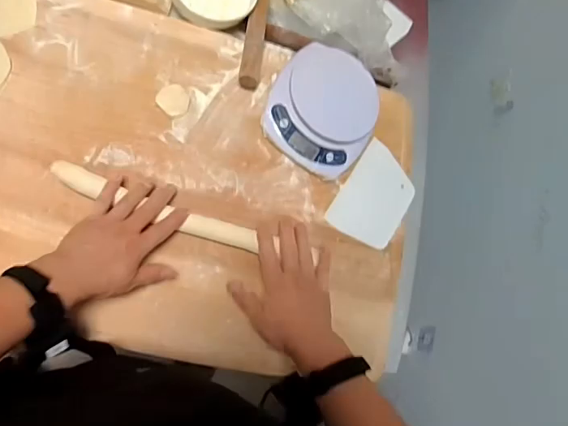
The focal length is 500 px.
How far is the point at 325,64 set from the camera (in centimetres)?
68.6

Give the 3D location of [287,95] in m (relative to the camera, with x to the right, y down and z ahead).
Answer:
(0.006, -0.158, 0.665)

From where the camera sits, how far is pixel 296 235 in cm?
64.7

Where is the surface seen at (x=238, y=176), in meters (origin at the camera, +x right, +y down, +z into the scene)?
(-0.059, -0.047, 0.649)

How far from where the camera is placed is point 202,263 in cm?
61.6

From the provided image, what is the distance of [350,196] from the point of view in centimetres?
70.9

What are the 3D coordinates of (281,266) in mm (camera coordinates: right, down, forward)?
(-2, 65, 608)

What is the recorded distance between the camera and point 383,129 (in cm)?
75.4

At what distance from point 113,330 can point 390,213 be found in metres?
0.416

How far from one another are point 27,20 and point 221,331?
0.479 m

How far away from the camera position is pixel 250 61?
24.99 inches

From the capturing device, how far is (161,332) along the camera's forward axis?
1.895 feet

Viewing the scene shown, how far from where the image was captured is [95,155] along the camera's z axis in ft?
1.889

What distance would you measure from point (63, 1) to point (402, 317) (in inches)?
26.59

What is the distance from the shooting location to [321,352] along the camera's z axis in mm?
516

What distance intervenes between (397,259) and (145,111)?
0.417m
